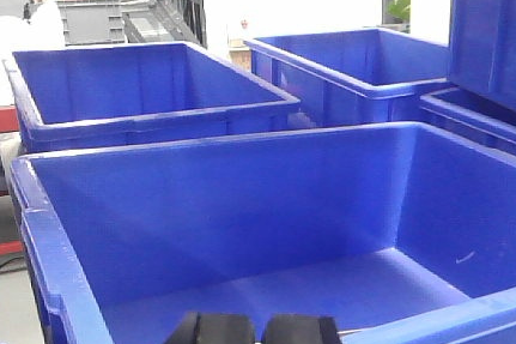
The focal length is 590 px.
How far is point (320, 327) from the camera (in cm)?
11.2
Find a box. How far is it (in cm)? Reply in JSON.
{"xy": [140, 86], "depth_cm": 109.7}
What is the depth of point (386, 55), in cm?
127.3
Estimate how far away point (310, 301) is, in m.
0.65
